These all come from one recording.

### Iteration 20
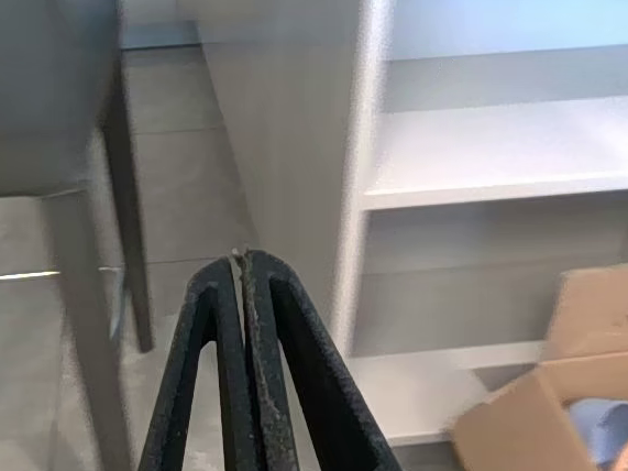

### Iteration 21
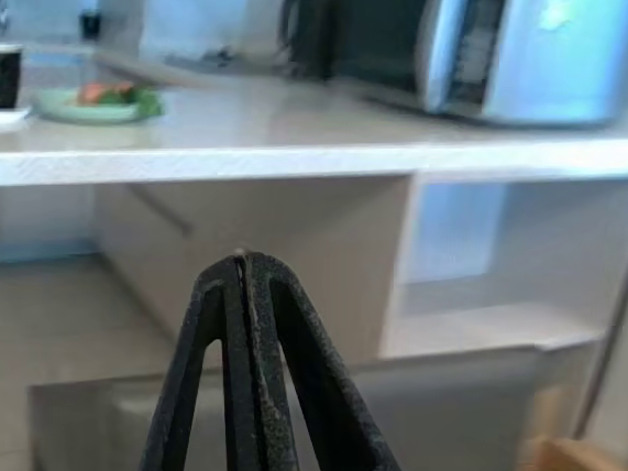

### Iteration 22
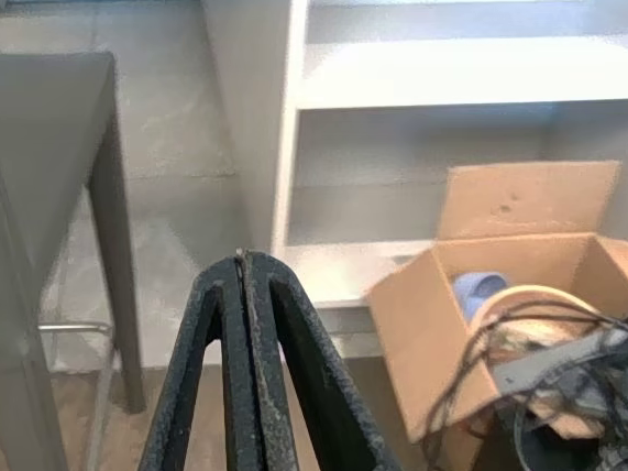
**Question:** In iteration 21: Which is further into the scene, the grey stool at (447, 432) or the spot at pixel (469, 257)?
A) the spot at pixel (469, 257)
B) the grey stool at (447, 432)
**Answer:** A

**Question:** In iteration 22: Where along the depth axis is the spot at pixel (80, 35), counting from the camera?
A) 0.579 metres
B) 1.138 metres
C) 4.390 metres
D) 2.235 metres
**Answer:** D

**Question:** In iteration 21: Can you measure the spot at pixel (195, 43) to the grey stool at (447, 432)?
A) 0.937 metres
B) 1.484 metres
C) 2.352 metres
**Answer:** C

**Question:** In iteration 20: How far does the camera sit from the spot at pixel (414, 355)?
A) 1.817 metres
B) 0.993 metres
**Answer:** B

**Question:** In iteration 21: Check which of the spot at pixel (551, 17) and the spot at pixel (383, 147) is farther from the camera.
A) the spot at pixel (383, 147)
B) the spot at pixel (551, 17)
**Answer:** B

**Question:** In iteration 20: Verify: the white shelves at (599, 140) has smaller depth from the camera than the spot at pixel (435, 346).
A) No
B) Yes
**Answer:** B

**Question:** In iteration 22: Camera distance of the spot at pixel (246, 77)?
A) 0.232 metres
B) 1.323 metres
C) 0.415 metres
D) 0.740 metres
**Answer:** B

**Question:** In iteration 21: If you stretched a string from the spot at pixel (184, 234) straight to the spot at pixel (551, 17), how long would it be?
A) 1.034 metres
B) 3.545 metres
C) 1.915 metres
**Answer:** A

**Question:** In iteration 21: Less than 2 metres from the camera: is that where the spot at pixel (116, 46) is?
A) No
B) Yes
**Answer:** A

